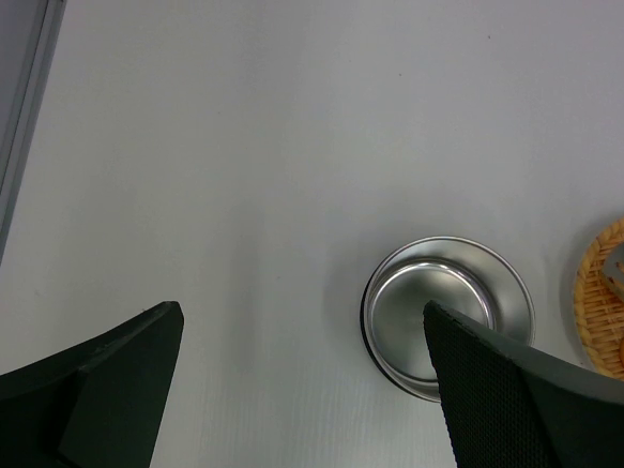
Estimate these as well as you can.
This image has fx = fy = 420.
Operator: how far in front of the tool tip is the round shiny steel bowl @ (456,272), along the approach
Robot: About 135 mm.
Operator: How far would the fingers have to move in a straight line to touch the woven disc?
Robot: About 302 mm.
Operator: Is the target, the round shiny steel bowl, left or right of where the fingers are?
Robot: Right.
